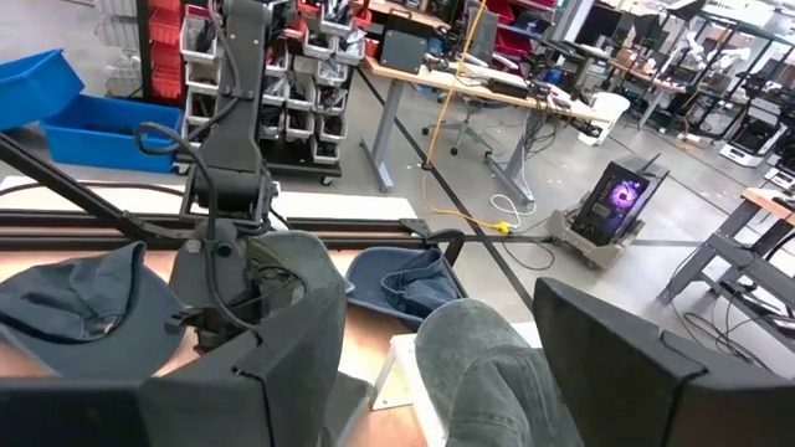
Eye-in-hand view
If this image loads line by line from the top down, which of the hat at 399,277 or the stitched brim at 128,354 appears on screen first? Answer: The hat
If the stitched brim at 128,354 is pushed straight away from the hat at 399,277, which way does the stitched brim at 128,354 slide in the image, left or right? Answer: Left
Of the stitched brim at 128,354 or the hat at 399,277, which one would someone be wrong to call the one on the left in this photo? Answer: The hat
